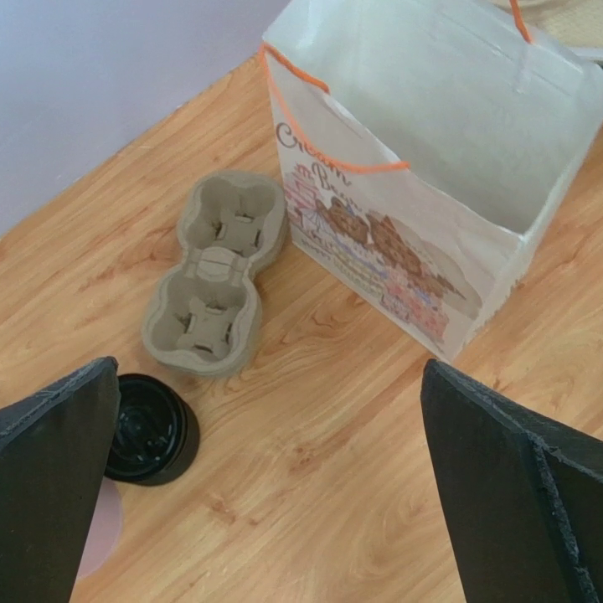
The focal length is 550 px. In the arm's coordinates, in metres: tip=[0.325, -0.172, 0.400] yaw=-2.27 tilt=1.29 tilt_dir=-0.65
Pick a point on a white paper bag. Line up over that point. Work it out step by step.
White paper bag: at (440, 115)
Where the gripper would land: (331, 496)
Error right in the image ≈ 0.098 m
Error up in the image ≈ 0.251 m
Image right, in the arm's axes = (cos(yaw), sin(yaw)) = (cos(-2.27), sin(-2.27)) = (-0.644, -0.765)
Image up, in the arm's axes = (-sin(yaw), cos(yaw)) = (0.765, -0.644)
Move = error right × image right + error up × image up = 0.098 × (-0.644, -0.765) + 0.251 × (0.765, -0.644) = (0.129, -0.237) m
Goal = tip + move = (0.325, -0.172) + (0.129, -0.237) = (0.454, -0.409) m
Distance to move = √(0.129² + (-0.237)²) = 0.270 m
Lined up before the move (within 0.02 m)? 0.270 ≥ 0.02, so no
